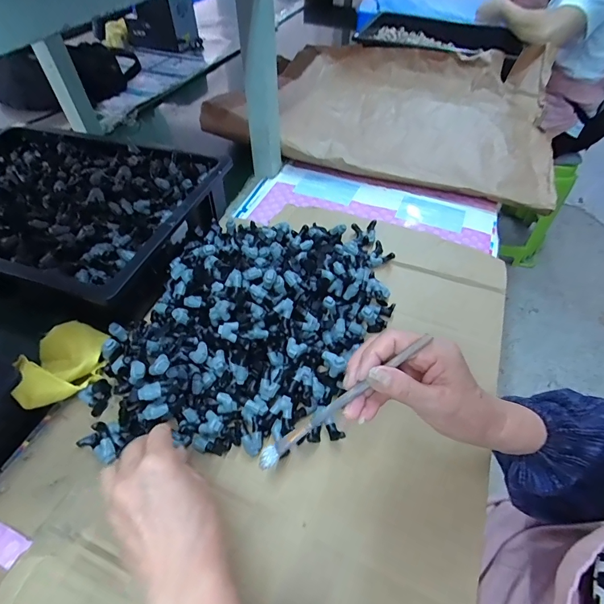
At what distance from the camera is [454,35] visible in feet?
3.624

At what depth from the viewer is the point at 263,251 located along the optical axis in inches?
18.95

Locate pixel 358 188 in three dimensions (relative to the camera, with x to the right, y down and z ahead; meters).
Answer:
(0.103, -0.208, 0.665)

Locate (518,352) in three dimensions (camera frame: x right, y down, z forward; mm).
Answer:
(776, 182, 1296)

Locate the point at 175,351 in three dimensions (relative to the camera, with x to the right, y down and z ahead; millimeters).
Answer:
(-144, 56, 412)

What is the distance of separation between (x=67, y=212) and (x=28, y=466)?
0.330 m

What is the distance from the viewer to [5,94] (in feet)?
2.761

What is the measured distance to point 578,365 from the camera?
129.0cm

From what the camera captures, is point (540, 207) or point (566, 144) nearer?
point (540, 207)

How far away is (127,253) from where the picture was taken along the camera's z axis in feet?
1.518

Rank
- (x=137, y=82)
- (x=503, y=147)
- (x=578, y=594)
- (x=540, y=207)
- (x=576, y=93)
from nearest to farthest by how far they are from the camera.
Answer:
(x=578, y=594)
(x=540, y=207)
(x=503, y=147)
(x=137, y=82)
(x=576, y=93)

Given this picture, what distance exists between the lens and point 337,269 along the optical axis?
18.67 inches

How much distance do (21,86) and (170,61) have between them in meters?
0.408

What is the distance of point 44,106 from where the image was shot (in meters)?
0.875

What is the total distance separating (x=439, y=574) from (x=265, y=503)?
0.180 metres

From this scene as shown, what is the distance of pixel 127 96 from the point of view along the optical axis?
2.959ft

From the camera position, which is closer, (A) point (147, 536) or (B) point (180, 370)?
(A) point (147, 536)

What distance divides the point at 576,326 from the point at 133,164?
1.607m

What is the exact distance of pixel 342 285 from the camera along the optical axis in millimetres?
474

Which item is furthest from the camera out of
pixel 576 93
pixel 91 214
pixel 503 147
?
pixel 576 93

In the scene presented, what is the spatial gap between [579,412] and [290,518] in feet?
0.918

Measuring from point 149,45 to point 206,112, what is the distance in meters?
0.645

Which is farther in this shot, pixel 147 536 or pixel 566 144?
pixel 566 144
